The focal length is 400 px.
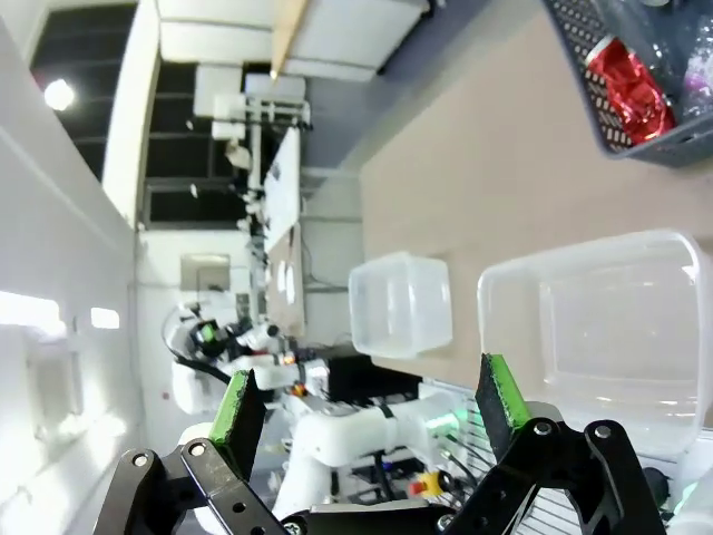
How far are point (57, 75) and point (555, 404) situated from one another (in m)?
5.48

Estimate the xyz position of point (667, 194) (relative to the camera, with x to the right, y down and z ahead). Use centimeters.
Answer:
(35.1, -9.3, 35.5)

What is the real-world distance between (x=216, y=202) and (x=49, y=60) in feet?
9.85

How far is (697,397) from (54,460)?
310.5 centimetres

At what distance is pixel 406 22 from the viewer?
2270mm

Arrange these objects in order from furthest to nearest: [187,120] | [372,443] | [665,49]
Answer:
[187,120], [372,443], [665,49]

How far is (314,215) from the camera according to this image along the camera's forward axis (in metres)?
3.01

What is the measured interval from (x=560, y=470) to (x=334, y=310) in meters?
3.02

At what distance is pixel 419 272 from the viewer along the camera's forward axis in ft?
2.61

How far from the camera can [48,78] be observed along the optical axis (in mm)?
3384

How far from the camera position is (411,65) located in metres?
2.46

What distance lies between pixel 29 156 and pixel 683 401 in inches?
120.75

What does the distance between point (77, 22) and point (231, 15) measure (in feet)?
6.91

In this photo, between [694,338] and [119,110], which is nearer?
[694,338]

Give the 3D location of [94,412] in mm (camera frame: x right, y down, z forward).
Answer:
(-2245, 1164, 2817)

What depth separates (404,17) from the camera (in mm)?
2207

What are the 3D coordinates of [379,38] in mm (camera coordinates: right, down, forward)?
(156, -1645, 2467)

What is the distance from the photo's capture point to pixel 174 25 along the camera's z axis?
379.9cm

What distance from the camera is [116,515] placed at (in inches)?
2.90

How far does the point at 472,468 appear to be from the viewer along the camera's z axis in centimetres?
90.2

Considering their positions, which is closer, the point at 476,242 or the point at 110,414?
the point at 476,242

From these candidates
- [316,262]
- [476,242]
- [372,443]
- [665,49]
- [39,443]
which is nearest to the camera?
[665,49]
